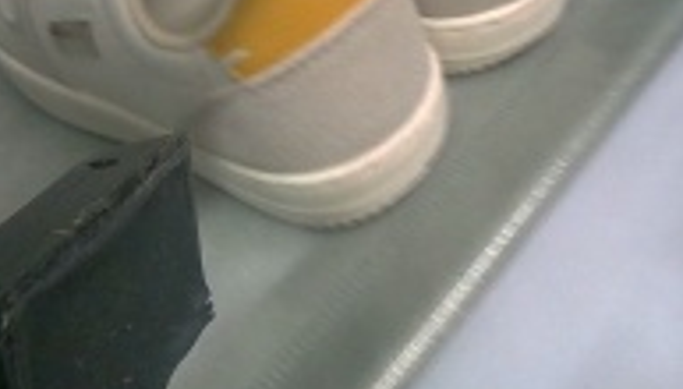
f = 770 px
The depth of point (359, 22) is 160 mm.
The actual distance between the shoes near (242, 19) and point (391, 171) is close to 52 mm.
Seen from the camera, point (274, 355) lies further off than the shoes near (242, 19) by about 25 mm.
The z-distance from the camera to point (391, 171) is 184 mm.
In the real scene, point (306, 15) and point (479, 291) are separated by 75 mm, point to point.
